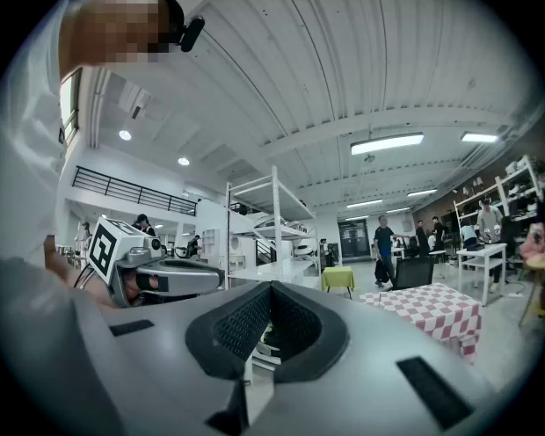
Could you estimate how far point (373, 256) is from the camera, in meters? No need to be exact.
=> 5.59 meters
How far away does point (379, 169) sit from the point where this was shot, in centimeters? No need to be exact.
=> 269 centimeters
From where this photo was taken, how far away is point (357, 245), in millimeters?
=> 5869 millimeters
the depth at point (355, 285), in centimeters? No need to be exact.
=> 321 centimeters
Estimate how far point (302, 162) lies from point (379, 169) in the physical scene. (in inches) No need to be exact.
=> 80 inches
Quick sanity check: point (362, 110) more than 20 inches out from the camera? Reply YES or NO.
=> YES
